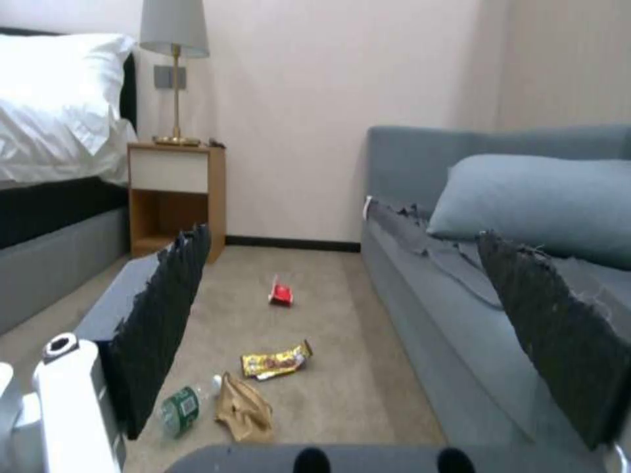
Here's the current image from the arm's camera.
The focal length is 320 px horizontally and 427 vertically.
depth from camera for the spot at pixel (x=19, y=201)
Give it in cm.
Around 102.0 cm
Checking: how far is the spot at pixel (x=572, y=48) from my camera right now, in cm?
Around 137.8 cm
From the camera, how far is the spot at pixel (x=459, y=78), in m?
Around 1.838 m
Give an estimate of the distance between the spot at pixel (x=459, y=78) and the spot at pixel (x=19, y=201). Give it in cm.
Around 205.7 cm
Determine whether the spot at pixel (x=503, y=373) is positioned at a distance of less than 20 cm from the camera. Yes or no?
No
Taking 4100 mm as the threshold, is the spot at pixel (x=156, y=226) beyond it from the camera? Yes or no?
No
